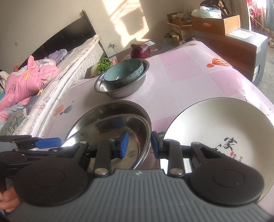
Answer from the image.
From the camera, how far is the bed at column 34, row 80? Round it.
It's 64cm away.

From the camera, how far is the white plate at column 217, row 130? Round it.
It's 18cm away.

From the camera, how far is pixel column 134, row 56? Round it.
It's 58cm away.

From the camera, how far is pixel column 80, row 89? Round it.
It's 51cm away.

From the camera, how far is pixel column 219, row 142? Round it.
It's 16cm away.

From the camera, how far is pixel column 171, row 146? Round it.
It's 9cm away.

